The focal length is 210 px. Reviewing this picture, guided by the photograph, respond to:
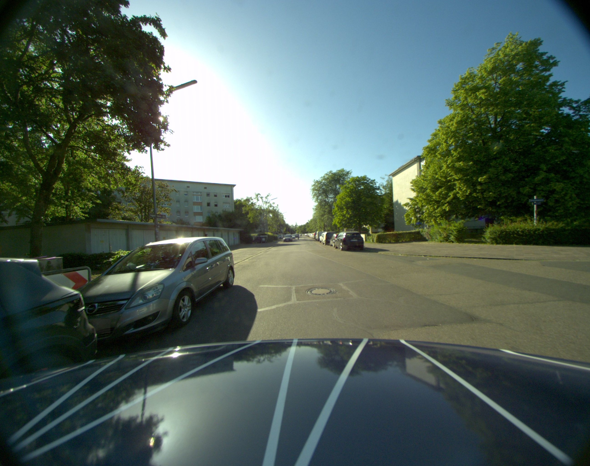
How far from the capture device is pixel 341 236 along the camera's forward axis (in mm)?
17323

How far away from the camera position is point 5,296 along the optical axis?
1.70 metres

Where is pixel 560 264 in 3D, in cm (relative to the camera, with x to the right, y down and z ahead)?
(1027, 114, 803)

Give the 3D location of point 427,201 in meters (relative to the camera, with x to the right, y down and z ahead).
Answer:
(12.96, -3.29, 20.41)

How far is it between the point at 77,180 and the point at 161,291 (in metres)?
10.00

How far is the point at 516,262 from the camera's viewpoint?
8932 mm

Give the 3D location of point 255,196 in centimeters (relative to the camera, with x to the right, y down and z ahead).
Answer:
(-1306, -1261, 6706)

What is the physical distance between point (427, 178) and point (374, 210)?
12.4 meters

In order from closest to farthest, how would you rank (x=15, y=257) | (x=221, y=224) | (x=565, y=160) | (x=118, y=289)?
(x=118, y=289) < (x=15, y=257) < (x=565, y=160) < (x=221, y=224)

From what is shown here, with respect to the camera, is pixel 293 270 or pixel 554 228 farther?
pixel 554 228

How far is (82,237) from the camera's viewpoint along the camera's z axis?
11384mm

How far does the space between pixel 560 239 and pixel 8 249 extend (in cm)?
3256

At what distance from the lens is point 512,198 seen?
1591cm

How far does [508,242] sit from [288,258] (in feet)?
49.7

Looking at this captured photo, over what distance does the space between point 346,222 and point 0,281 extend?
115 ft

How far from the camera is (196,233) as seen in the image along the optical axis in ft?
77.5

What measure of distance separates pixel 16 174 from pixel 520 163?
29.3 meters

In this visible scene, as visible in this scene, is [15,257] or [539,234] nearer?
[15,257]

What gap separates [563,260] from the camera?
8.60m

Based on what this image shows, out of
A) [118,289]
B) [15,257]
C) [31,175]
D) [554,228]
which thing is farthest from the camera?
[554,228]

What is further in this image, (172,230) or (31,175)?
(172,230)

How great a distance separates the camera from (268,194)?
66303mm

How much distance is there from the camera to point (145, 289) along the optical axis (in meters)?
3.32
